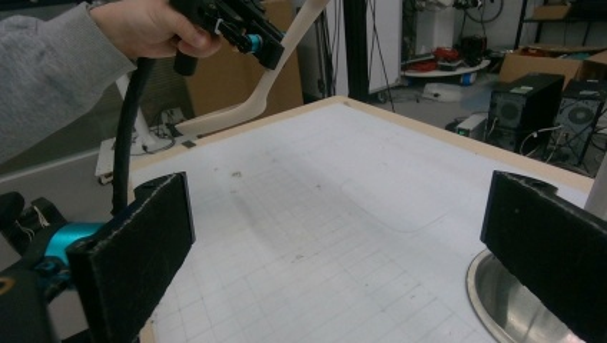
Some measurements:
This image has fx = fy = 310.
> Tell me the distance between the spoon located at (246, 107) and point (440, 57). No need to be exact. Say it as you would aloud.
three hundred seventeen centimetres
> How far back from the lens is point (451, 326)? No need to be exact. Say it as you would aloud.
twenty-six centimetres
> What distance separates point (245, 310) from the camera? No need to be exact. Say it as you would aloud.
thirty centimetres
